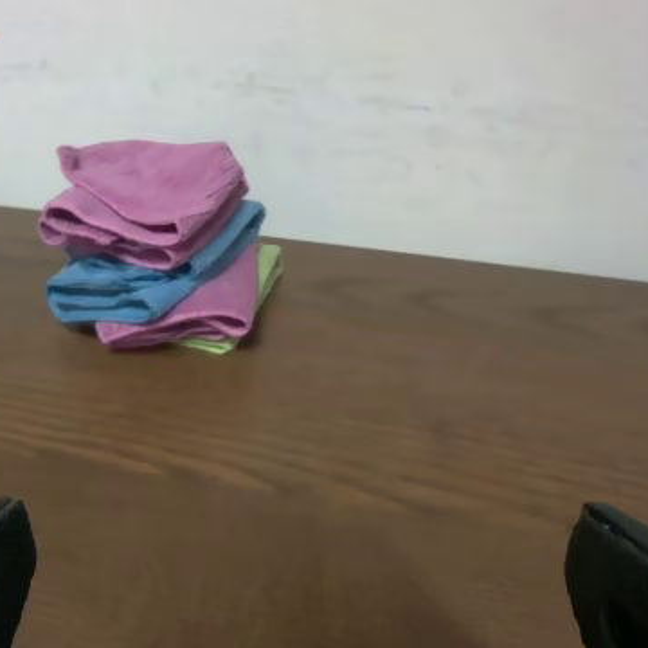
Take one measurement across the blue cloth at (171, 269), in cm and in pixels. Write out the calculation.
Actual size ~ 15.6 cm
Opposite edges: (53, 311), (249, 243)
Size in the image = sqrt((249 - 53)**2 + (311 - 243)**2) = 207 px
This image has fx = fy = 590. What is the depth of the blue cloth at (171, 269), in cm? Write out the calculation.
Depth = focal length * actual size / size in the image = 590 * 15.6 / 207 = 44.5 cm
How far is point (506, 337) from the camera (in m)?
0.48
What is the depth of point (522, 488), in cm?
33.7
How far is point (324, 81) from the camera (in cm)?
58.4
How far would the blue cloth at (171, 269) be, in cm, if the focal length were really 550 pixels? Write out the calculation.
Depth = focal length * actual size / size in the image = 550 * 15.6 / 207 = 41.4 cm
